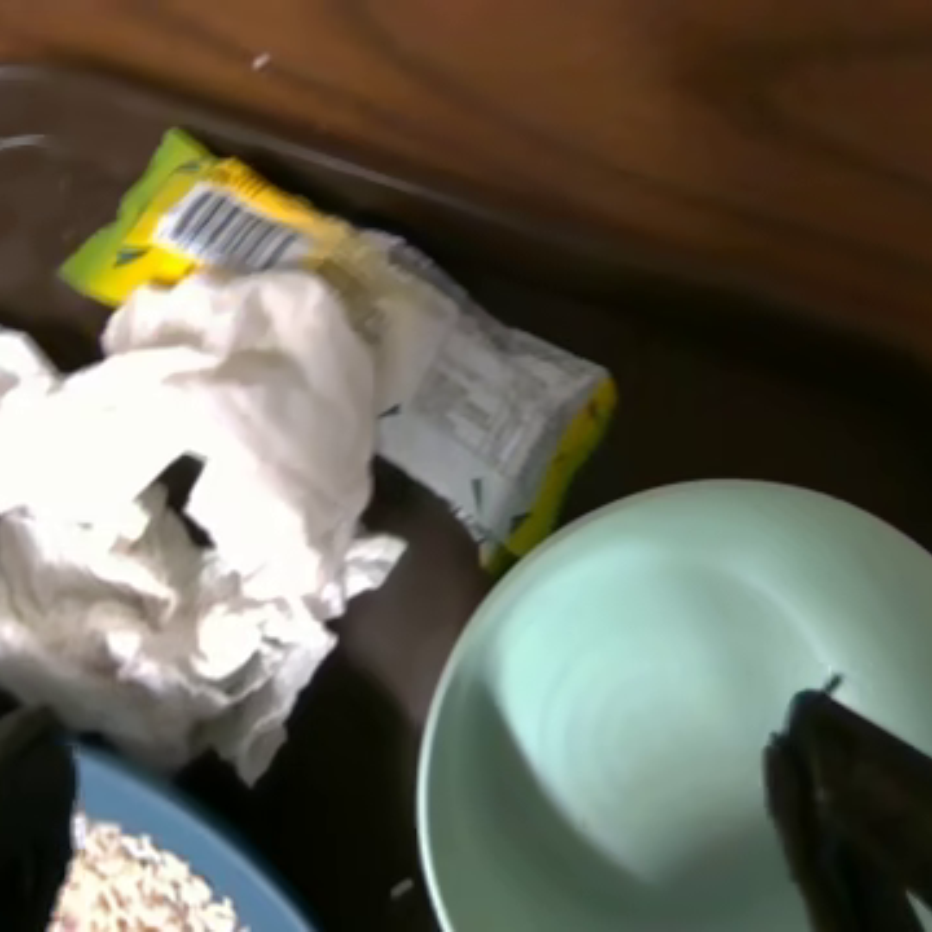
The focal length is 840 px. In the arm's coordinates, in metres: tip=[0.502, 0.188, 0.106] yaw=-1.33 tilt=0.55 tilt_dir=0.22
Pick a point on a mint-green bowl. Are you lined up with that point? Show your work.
Mint-green bowl: pixel (676, 645)
Where the gripper would land: (404, 662)
Error right in the picture ≈ 0.067 m
Error up in the picture ≈ 0.004 m
Picture right, in the arm's axes = (cos(yaw), sin(yaw)) = (cos(-1.33), sin(-1.33)) = (0.238, -0.971)
Picture up, in the arm's axes = (-sin(yaw), cos(yaw)) = (0.971, 0.238)
Move = error right * picture right + error up * picture up = 0.067 * (0.238, -0.971) + 0.004 * (0.971, 0.238) = (0.020, -0.064) m
New position = tip + move = (0.502, 0.188) + (0.020, -0.064) = (0.522, 0.124) m
Length of the move = sqrt(0.020^2 + (-0.064)^2) = 0.067 m
Lined up (within 0.02 m)? 0.067 >= 0.02, so no
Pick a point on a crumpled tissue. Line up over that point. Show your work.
Crumpled tissue: pixel (161, 519)
Where the gripper would land: (404, 662)
Error right in the picture ≈ -0.057 m
Error up in the picture ≈ 0.033 m
Picture right, in the arm's axes = (cos(yaw), sin(yaw)) = (cos(-1.33), sin(-1.33)) = (0.238, -0.971)
Picture up, in the arm's axes = (-sin(yaw), cos(yaw)) = (0.971, 0.238)
Move = error right * picture right + error up * picture up = -0.057 * (0.238, -0.971) + 0.033 * (0.971, 0.238) = (0.018, 0.063) m
New position = tip + move = (0.502, 0.188) + (0.018, 0.063) = (0.520, 0.251) m
Length of the move = sqrt(0.018^2 + 0.063^2) = 0.066 m
Lined up before the move (within 0.02 m)? 0.066 >= 0.02, so no
